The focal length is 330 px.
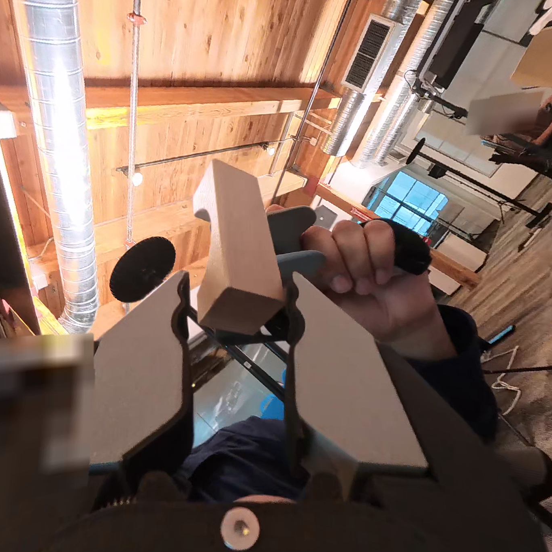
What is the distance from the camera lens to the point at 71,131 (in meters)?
1.689

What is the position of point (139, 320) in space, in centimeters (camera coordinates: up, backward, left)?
(-1.4, -9.6, 4.3)

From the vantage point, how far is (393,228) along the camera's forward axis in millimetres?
253

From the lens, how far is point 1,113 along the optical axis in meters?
1.642

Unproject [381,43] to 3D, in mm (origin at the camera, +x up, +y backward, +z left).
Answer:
(2536, -4023, -1105)

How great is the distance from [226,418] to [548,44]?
4.404 m

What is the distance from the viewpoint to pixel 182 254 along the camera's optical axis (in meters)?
4.258

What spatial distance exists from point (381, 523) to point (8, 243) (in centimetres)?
240.0

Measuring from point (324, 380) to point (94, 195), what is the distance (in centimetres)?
327.4

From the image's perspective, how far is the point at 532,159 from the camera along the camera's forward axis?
336.4 centimetres

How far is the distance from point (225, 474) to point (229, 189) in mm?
377

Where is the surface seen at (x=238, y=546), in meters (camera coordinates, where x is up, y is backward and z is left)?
(-0.042, -0.047, 0.006)

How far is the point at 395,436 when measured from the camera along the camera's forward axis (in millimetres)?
68

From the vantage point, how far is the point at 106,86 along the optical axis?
2.450 metres

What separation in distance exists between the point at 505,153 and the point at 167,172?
3.377m

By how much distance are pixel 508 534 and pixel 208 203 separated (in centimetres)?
15.8

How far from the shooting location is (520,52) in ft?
18.667

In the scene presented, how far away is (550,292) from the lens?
265.8 cm
